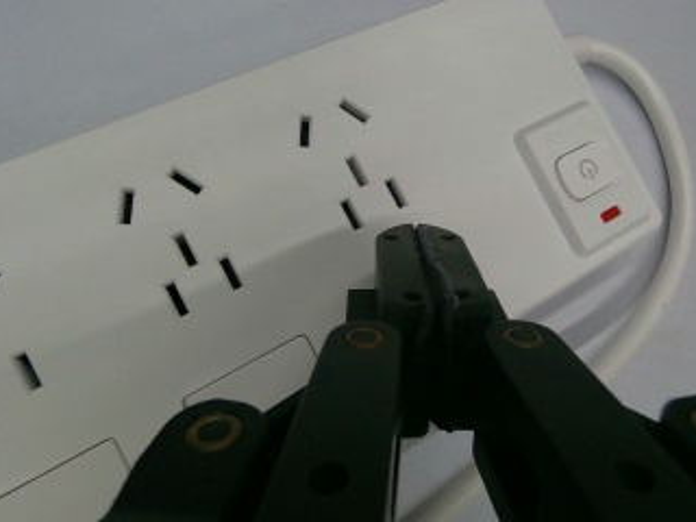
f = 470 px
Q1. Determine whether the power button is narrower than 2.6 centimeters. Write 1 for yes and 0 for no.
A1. 1

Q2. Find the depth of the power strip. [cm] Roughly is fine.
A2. 10 centimeters

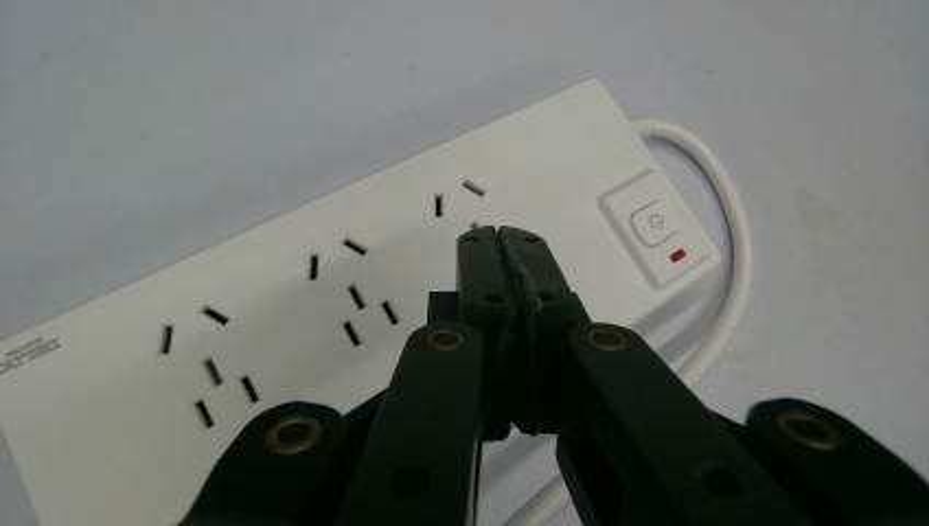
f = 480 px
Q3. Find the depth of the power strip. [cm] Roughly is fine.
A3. 14 centimeters

